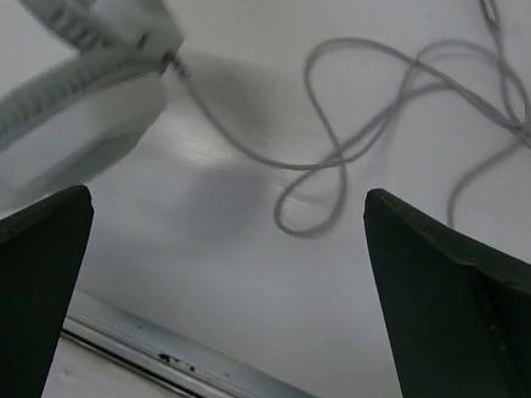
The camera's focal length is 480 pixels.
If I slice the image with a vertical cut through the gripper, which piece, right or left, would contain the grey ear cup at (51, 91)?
left
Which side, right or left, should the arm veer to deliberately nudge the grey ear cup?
left
